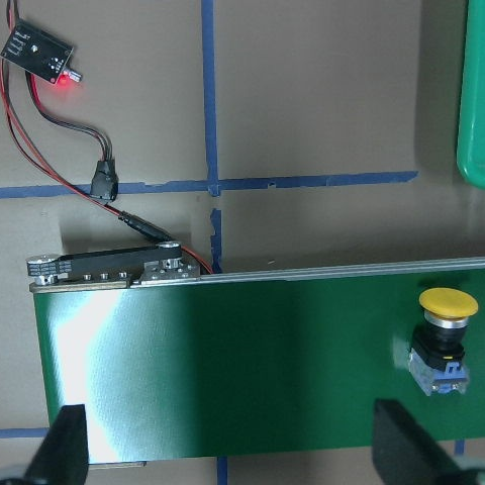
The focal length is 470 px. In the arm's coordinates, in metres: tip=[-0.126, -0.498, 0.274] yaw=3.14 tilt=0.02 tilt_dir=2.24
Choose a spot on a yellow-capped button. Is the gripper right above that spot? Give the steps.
Yellow-capped button: at (451, 303)
Spot straight below the gripper: (204, 284)
Gap right in the picture: about 0.187 m
Gap up in the picture: about -0.016 m
Picture right, in the arm's axes = (cos(yaw), sin(yaw)) = (cos(3.14), sin(3.14)) = (-1.000, 0.002)
Picture up, in the arm's axes = (-sin(yaw), cos(yaw)) = (-0.002, -1.000)
Move = gap right * picture right + gap up * picture up = 0.187 * (-1.000, 0.002) + (-0.016) * (-0.002, -1.000) = (-0.187, 0.016) m
Target = tip + move = (-0.126, -0.498) + (-0.187, 0.016) = (-0.313, -0.482) m
Distance to move = sqrt((-0.187)^2 + 0.016^2) = 0.188 m
Lined up (within 0.02 m)? 0.188 >= 0.02, so no
